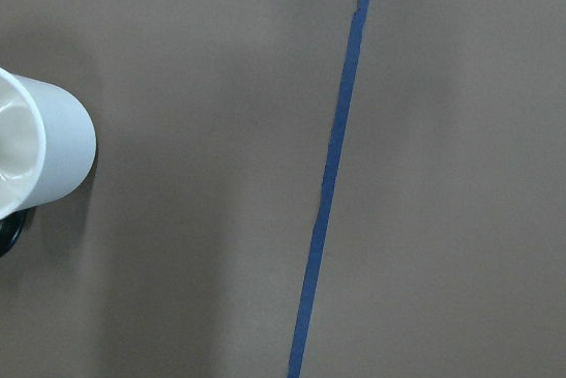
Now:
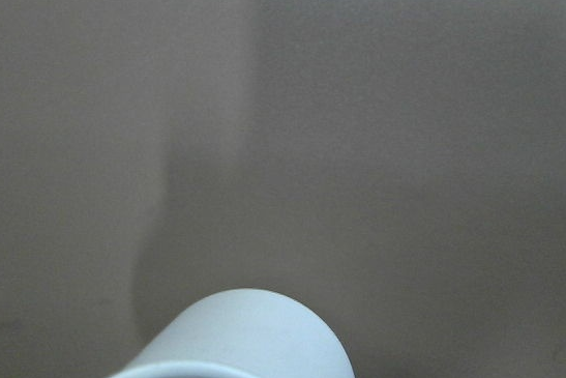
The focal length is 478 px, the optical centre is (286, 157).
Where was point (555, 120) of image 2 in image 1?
[224, 5]
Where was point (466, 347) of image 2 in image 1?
[166, 129]
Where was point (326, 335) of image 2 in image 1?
[78, 107]
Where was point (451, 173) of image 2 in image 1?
[166, 30]
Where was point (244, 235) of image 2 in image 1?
[45, 58]
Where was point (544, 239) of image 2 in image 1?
[213, 71]
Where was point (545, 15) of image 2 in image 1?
out of view
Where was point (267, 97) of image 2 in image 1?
out of view
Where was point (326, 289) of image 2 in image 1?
[90, 92]
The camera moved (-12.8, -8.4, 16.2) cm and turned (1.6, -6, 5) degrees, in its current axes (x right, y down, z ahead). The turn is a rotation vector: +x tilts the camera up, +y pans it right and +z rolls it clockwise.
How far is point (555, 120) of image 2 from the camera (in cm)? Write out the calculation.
Same point in image 1: (224, 5)
Lens distortion: small
With the camera's turn undone = (224, 5) rotated by (-1.6, 6, -5) degrees = (262, 25)
Parallax in x = 262 - 555 = -293 px
Pixels from centre = 262 - 286 = -24 px
Depth = (focal length * move right - pixels from centre * move ahead) / parallax = (478 * (-12.8) - (-24) * 16.2) / (-293) = (-6118.4 - (-388.8)) / (-293) = -5729.6 / (-293) = 19.6 cm
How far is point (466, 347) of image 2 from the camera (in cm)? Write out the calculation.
Same point in image 1: (166, 129)
Lens distortion: small
With the camera's turn undone = (166, 129) rotated by (-1.6, 6, -5) degrees = (217, 151)
Parallax in x = 217 - 466 = -249 px
Pixels from centre = 217 - 286 = -69 px
Depth = (focal length * move right - pixels from centre * move ahead) / parallax = (478 * (-12.8) - (-69) * 16.2) / (-249) = (-6118.4 - (-1117.8)) / (-249) = -5000.6 / (-249) = 20.1 cm
